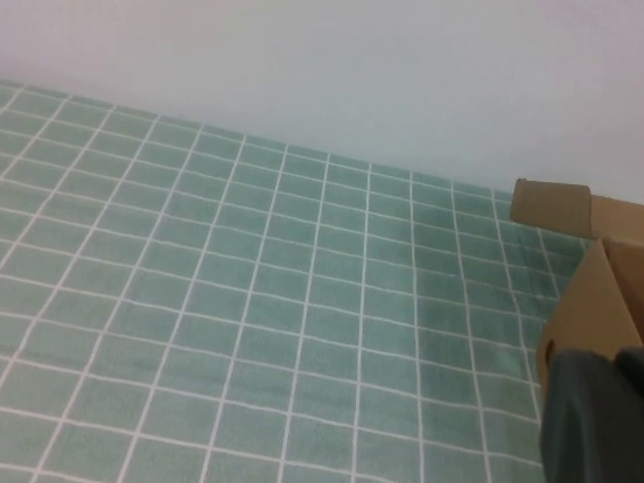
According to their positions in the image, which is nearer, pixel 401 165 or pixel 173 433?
pixel 173 433

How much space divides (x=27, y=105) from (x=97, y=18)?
0.12 metres

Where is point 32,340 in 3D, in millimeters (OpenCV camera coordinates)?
(-203, 69, 501)

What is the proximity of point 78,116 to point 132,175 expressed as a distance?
0.398ft

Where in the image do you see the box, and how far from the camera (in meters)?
(622,301), 0.466 meters

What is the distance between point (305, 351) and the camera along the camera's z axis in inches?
21.15

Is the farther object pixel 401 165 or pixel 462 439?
pixel 401 165

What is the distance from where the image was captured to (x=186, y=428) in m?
0.46

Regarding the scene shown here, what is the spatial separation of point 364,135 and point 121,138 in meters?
0.26

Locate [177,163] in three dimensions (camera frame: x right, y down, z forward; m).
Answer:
(-0.145, -0.078, 0.713)

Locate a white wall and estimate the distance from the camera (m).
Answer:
(375, 44), 0.705 m

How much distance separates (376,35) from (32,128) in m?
0.35

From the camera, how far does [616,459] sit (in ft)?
0.26

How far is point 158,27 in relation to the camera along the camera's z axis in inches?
28.47

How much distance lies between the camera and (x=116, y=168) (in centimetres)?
68.8

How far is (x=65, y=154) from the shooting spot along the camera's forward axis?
2.265ft

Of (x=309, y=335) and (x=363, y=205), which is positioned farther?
(x=363, y=205)

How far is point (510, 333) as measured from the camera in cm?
60.0

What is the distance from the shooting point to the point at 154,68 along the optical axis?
753 mm
